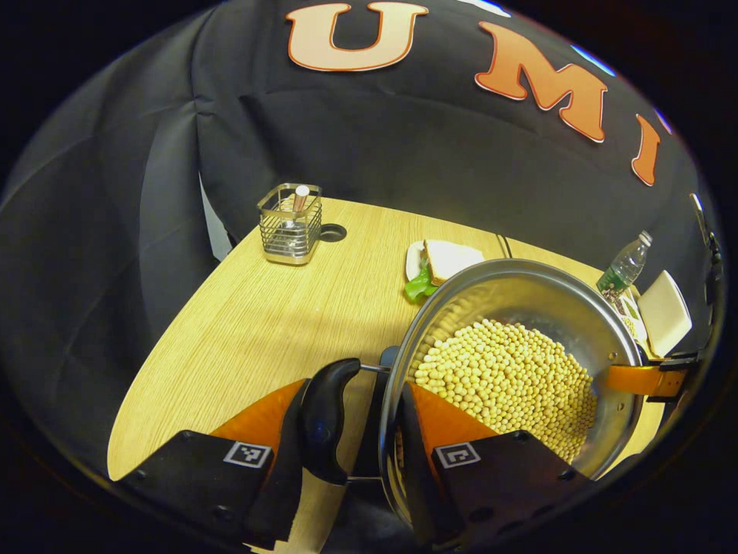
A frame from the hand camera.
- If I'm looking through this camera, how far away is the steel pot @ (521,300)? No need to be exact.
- 22 cm
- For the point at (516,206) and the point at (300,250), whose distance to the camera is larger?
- the point at (516,206)
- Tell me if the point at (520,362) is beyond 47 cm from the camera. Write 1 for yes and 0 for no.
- 0
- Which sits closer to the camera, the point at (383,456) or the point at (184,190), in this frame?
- the point at (383,456)
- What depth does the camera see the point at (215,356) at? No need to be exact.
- 22 cm
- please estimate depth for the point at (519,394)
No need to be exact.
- 17 cm
